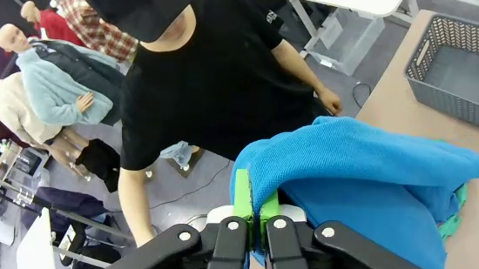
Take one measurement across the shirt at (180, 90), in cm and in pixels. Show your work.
Physical size ≈ 43.2 cm
Opposite edges: (122, 118), (272, 49)
Apparent size = sqrt((272 - 122)^2 + (118 - 49)^2) = 165 px
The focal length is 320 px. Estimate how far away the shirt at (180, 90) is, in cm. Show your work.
Depth = focal length * physical size / apparent size = 320 * 43.2 / 165 = 83.8 cm
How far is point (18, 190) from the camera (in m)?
1.33
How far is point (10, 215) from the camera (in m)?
4.93
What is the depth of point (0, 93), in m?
2.03
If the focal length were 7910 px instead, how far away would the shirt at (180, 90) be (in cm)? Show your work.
Depth = focal length * physical size / apparent size = 7910 * 43.2 / 165 = 2071.0 cm
